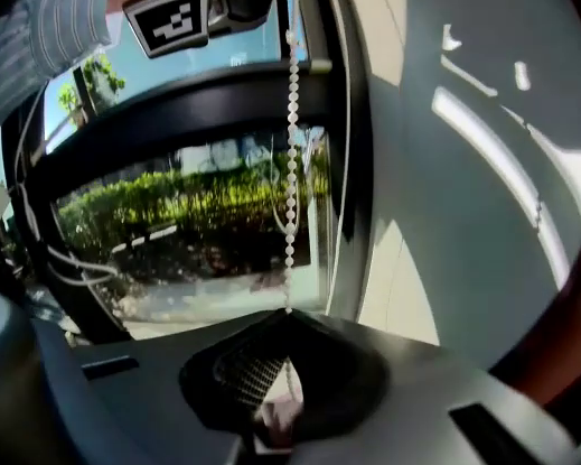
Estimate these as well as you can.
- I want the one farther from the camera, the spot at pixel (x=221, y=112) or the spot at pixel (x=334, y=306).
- That's the spot at pixel (x=334, y=306).
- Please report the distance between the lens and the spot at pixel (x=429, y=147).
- It's 0.126m away.
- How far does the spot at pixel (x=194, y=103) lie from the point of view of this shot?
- About 0.197m from the camera.
